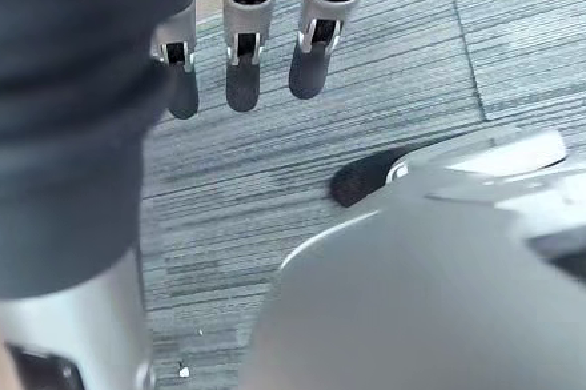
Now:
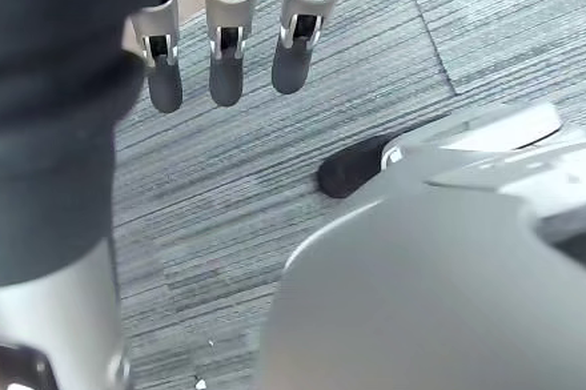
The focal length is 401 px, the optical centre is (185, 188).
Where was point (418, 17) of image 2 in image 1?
[460, 37]
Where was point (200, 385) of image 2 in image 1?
[184, 372]
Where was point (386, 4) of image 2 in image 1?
[429, 19]
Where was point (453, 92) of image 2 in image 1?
[483, 117]
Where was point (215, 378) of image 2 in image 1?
[199, 368]
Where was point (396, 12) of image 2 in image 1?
[437, 29]
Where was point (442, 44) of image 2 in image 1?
[480, 68]
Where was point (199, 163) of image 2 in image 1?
[215, 152]
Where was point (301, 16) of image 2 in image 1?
moved
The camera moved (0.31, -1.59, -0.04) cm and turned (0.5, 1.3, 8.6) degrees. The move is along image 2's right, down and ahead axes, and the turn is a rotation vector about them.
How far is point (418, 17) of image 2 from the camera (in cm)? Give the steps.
Match in image 1: (460, 37)
Lens distortion: small
With the camera's turn undone = (460, 37) rotated by (-0.5, -1.3, -8.6) degrees = (421, 5)
Disparity in y = 5 − 17 = -12 px
Pixels from centre = 5 − 188 = -183 px
Depth = (focal length × move down − pixels from centre × move ahead) ÷ disparity = (401 × (-1.59) − (-183) × (-0.04)) ÷ (-12) = (-637.59 − 7.32) ÷ (-12) = -644.91 ÷ (-12) = 53.7 cm
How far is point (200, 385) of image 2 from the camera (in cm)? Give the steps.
Match in image 1: (184, 372)
Lens distortion: small
With the camera's turn undone = (184, 372) rotated by (-0.5, -1.3, -8.6) degrees = (203, 375)
Disparity in y = 375 − 385 = -10 px
Pixels from centre = 375 − 188 = 187 px
Depth = (focal length × move down − pixels from centre × move ahead) ÷ disparity = (401 × (-1.59) − 187 × (-0.04)) ÷ (-10) = (-637.59 − (-7.48)) ÷ (-10) = -630.11 ÷ (-10) = 63.0 cm
